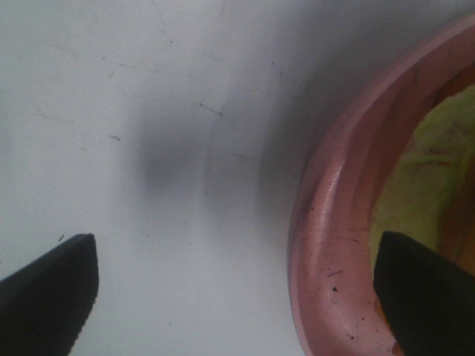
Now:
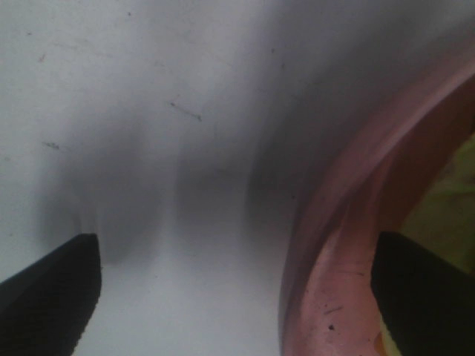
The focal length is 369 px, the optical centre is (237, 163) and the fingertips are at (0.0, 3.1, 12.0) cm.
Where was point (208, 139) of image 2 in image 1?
[228, 130]
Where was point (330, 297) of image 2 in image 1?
[332, 261]
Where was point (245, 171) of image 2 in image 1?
[257, 156]
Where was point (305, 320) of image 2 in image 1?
[311, 280]
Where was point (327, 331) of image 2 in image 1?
[332, 292]
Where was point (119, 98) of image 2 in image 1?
[163, 101]
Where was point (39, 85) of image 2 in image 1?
[108, 94]
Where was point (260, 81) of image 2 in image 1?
[265, 86]
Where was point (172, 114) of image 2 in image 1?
[201, 112]
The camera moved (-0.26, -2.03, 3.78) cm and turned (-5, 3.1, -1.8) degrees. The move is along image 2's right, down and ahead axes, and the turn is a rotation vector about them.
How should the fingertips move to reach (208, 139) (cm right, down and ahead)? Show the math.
Same point in image 1: (228, 130)
Lens distortion: small
With the camera's turn undone = (228, 130) rotated by (5, -3.1, 1.8) degrees = (209, 96)
Shift in y = 96 - 139 = -43 px
Pixels from centre = 96 - 163 = -67 px
Depth = (focal length · move down - pixels from centre · move ahead) / shift = (369 · (-2.03) - (-67) · 3.78) / (-43) = (-749.07 - (-253.26)) / (-43) = -495.81 / (-43) = 11.5 cm
Right of the camera = (x - centre x) · depth / focal length = (208 - 237) · 11.5 / 369 = -0.9 cm
Down from the camera = (y - centre y) · depth / focal length = (139 - 163) · 11.5 / 369 = -0.7 cm
Offset = (right, down, depth) - fingertips = (-0.9, -0.7, 11.5) - (0.0, 3.1, 12.0) = (-0.9, -3.8, -0.5) cm
Between the fingers? no
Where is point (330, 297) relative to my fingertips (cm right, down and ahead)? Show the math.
Same point in image 1: (332, 261)
Lens distortion: small
With the camera's turn undone = (332, 261) rotated by (5, -3.1, 1.8) degrees = (307, 229)
Shift in y = 229 - 297 = -68 px
Pixels from centre = 229 - 163 = 66 px
Depth = (focal length · move down - pixels from centre · move ahead) / shift = (369 · (-2.03) - 66 · 3.78) / (-68) = (-749.07 - 249.48) / (-68) = -998.55 / (-68) = 14.7 cm
Right of the camera = (x - centre x) · depth / focal length = (330 - 237) · 14.7 / 369 = 3.7 cm
Down from the camera = (y - centre y) · depth / focal length = (297 - 163) · 14.7 / 369 = 5.3 cm
Offset = (right, down, depth) - fingertips = (3.7, 5.3, 14.7) - (0.0, 3.1, 12.0) = (3.7, 2.2, 2.7) cm
Between the fingers? no
